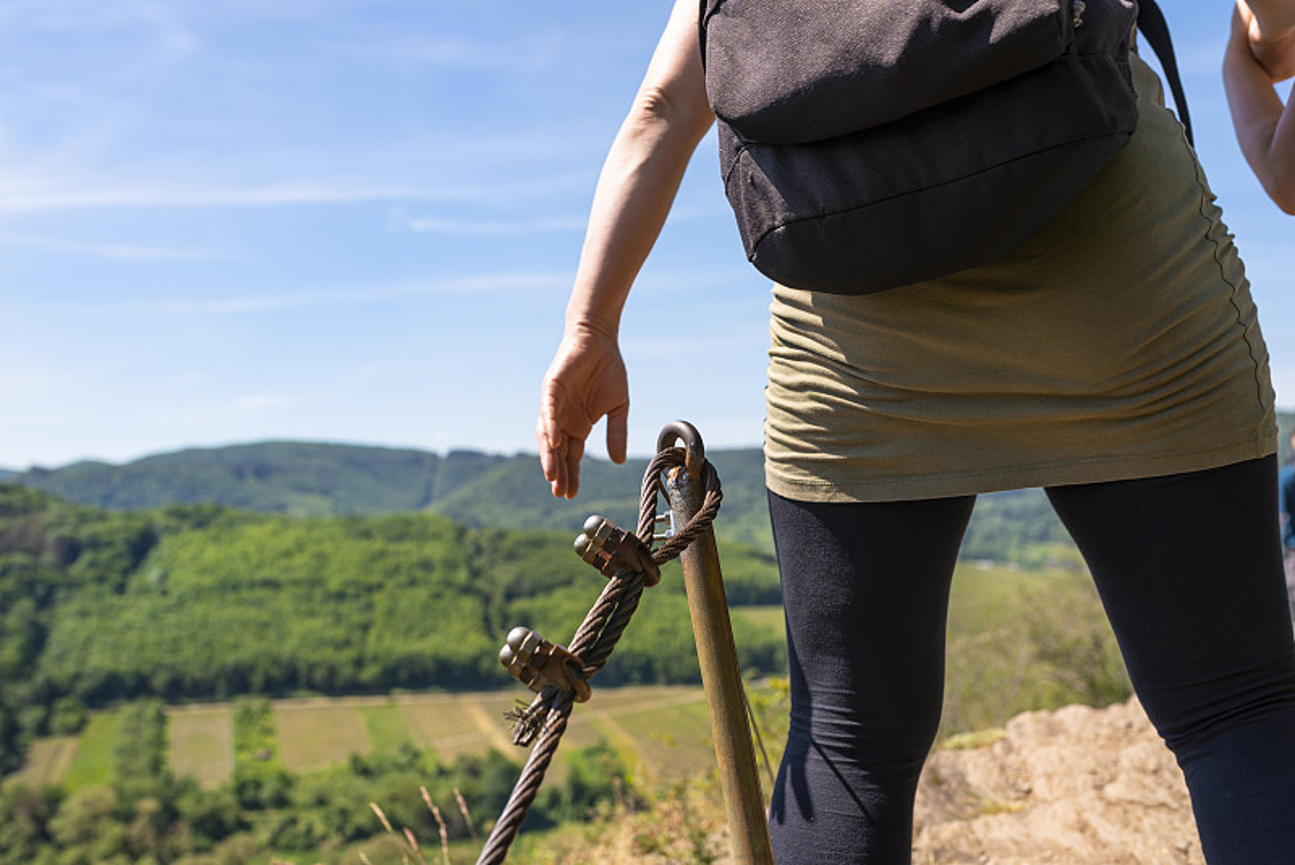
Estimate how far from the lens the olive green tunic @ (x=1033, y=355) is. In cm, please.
113.6 cm

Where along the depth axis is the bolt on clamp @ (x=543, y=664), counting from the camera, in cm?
111.9 cm

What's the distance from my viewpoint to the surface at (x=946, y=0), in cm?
112.4 cm

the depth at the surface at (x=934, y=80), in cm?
112.4 cm

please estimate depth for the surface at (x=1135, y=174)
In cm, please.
113.2 cm

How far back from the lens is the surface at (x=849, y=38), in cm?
112.7 cm

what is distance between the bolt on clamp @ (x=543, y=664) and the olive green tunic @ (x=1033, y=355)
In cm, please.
46.5 cm

